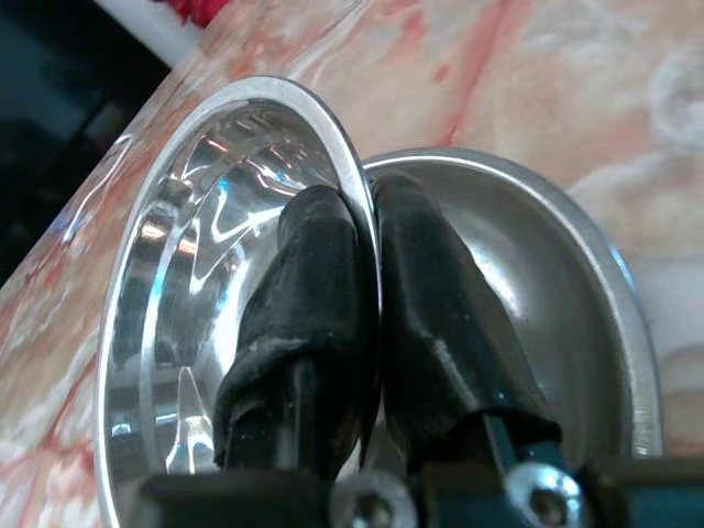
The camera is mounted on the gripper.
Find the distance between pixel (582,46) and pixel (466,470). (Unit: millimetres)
~203 mm
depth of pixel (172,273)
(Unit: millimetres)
Depth: 178 mm.
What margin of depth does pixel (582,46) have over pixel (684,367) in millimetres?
It's 93 mm farther away.
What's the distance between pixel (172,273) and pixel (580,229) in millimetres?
146 mm or so.
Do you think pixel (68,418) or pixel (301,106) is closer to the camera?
Pixel (301,106), by the look of it.
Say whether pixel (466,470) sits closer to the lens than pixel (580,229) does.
yep
